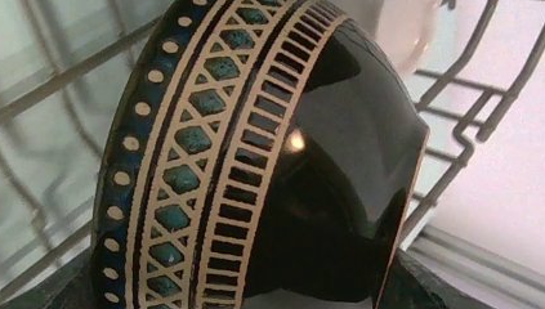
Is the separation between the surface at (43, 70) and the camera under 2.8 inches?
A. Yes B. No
B. No
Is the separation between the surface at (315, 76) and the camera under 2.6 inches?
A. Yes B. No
B. No
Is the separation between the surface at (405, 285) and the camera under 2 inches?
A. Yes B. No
B. No
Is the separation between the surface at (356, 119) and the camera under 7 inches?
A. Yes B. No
A. Yes
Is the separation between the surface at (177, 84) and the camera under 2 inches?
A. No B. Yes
A. No
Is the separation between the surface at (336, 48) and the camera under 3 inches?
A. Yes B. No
B. No
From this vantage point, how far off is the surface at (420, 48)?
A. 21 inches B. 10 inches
B. 10 inches
